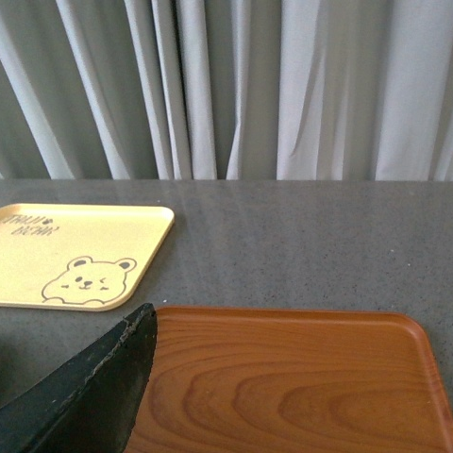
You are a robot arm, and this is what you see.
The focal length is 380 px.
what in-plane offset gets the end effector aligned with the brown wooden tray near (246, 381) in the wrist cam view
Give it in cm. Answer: 4.1 centimeters left, 22.7 centimeters down
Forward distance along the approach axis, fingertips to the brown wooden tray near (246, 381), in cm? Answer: approximately 15.6 centimeters
